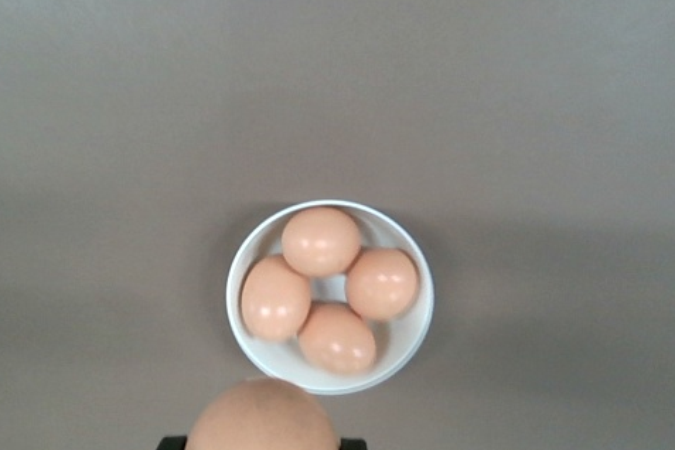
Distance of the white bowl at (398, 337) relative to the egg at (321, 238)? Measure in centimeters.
8.2 cm

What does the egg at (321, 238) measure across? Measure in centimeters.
4.4 cm

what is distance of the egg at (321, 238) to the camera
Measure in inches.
11.8 in

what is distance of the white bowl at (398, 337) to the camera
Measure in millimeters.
333 mm

